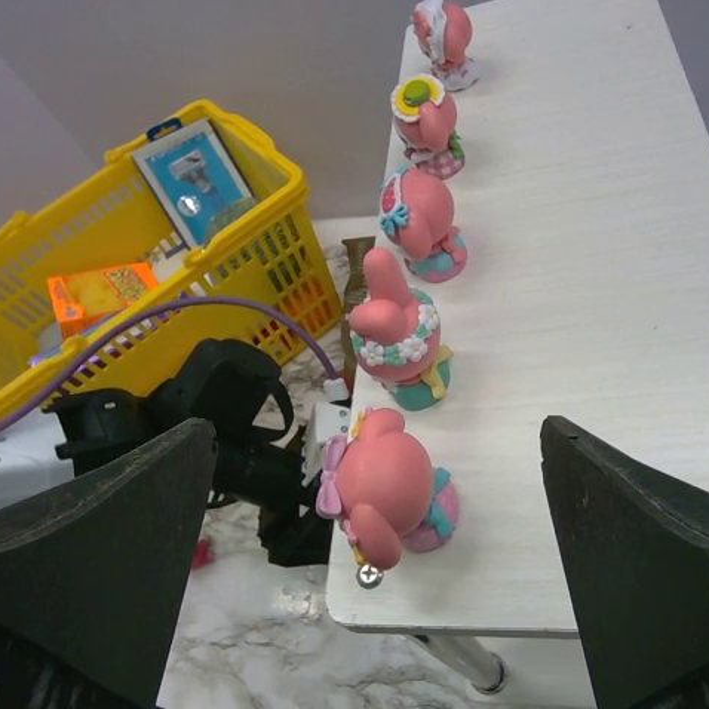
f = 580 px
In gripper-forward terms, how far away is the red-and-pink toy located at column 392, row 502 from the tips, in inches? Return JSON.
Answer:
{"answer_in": 0.5}
